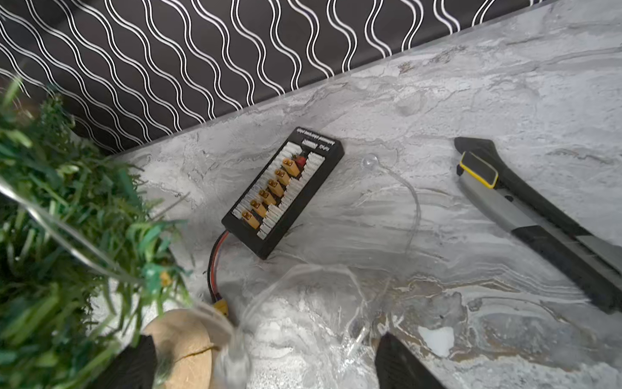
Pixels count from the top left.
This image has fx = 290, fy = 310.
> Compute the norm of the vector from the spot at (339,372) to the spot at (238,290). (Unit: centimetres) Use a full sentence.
The straight-line distance between the spot at (339,372) and the spot at (238,290) is 11.9 centimetres.
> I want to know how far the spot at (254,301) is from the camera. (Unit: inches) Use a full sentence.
The spot at (254,301) has a depth from the camera of 10.7 inches.
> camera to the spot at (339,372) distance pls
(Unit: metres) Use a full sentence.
The spot at (339,372) sits 0.219 metres from the camera.
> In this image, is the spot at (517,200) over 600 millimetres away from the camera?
No
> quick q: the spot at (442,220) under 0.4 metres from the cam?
Yes
